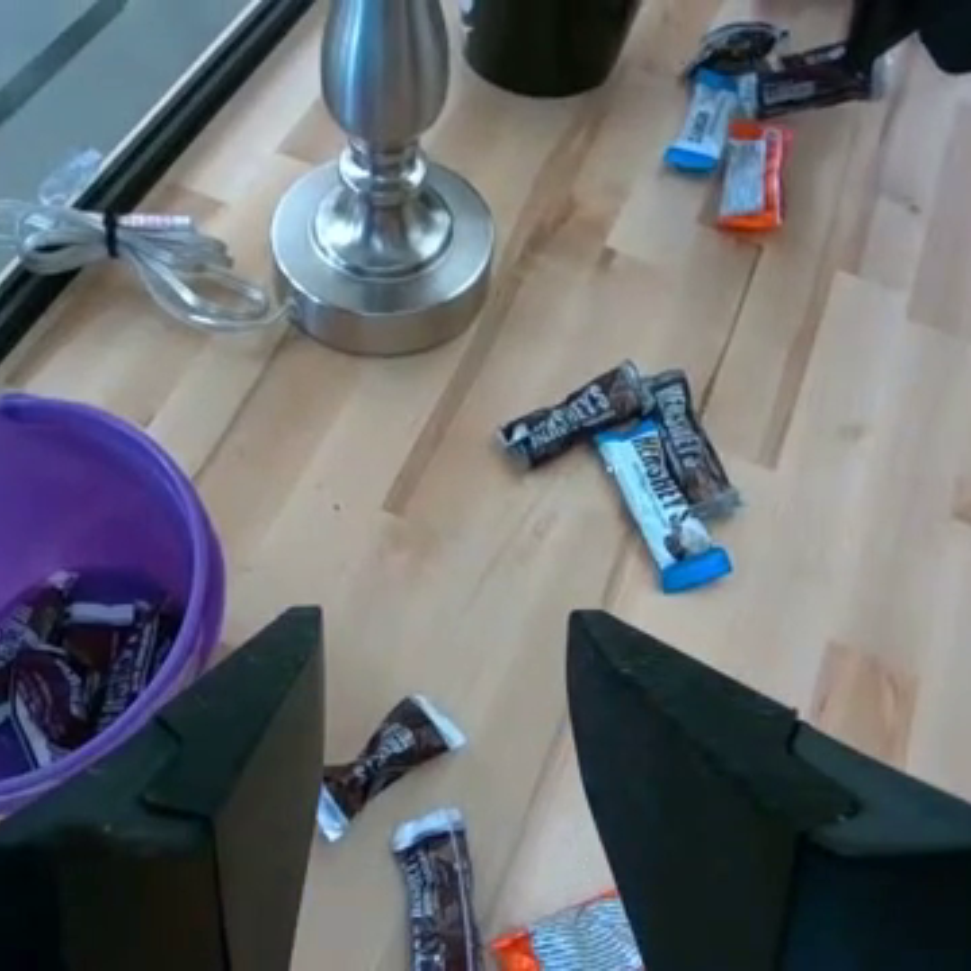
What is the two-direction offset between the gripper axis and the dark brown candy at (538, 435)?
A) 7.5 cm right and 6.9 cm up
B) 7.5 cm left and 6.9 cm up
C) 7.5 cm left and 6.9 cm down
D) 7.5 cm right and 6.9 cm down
D)
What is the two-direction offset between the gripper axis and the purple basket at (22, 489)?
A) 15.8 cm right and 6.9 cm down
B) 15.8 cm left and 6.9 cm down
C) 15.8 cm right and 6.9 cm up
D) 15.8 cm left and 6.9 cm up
B)
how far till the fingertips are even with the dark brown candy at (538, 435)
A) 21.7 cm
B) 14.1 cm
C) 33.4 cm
C)
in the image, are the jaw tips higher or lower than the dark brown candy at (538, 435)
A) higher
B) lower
B)
